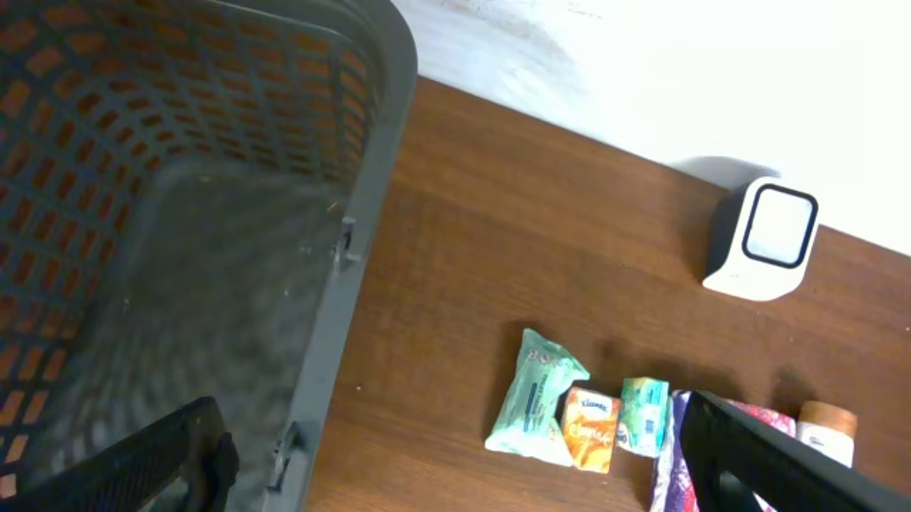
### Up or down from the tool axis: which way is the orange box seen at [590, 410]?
down

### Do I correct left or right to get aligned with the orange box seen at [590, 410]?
right

